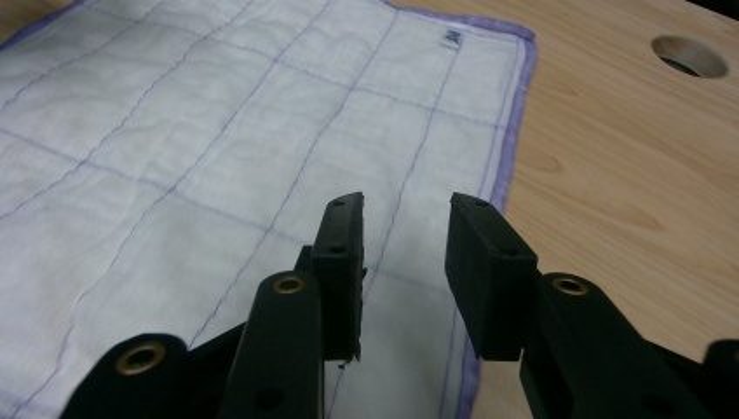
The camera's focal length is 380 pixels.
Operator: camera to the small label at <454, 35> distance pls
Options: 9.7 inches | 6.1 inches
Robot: 9.7 inches
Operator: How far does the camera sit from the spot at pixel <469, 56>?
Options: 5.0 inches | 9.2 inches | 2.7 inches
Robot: 9.2 inches
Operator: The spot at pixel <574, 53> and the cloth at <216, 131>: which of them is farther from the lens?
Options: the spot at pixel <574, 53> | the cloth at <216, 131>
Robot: the spot at pixel <574, 53>
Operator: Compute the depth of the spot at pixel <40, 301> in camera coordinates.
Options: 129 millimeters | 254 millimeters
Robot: 129 millimeters
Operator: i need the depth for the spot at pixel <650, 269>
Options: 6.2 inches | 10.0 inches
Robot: 6.2 inches
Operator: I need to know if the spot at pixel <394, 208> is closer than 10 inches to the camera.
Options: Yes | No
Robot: Yes
